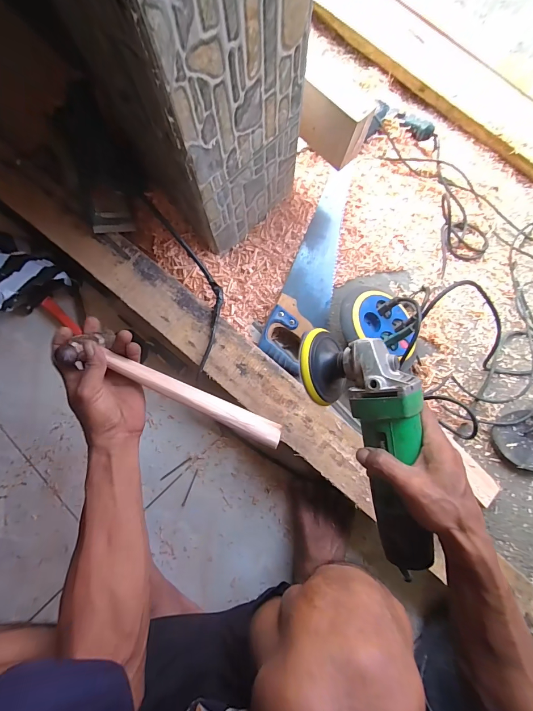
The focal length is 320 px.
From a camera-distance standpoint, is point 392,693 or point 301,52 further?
point 301,52

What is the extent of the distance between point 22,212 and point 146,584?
66.7 centimetres

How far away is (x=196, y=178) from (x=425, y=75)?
91.6 centimetres

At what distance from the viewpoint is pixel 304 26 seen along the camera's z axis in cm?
40.6

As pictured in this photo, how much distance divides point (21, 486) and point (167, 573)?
322 mm

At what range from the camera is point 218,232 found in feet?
1.938

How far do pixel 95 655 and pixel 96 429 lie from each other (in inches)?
8.44

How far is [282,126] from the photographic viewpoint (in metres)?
0.503

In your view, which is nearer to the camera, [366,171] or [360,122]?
[360,122]

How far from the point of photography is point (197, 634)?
408 millimetres

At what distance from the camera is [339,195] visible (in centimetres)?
70.6

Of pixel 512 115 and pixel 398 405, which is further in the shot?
pixel 512 115

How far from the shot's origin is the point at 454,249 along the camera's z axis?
2.444ft

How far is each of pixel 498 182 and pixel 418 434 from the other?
34.16 inches

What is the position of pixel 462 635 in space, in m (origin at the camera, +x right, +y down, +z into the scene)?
(0.189, 0.270, 0.298)

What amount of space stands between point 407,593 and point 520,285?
67.3 centimetres

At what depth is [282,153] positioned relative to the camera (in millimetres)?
558

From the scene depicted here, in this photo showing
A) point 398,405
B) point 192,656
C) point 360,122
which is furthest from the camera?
point 360,122

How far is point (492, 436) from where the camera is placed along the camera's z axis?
60.1 centimetres

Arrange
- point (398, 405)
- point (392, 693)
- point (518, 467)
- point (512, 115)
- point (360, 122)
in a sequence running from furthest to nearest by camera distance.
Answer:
point (512, 115) → point (518, 467) → point (360, 122) → point (398, 405) → point (392, 693)

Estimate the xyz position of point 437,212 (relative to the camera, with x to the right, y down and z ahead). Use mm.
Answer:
(388, -321, 776)

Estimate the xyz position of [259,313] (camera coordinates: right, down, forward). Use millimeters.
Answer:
(-16, -79, 652)

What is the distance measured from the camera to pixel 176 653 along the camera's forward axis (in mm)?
395
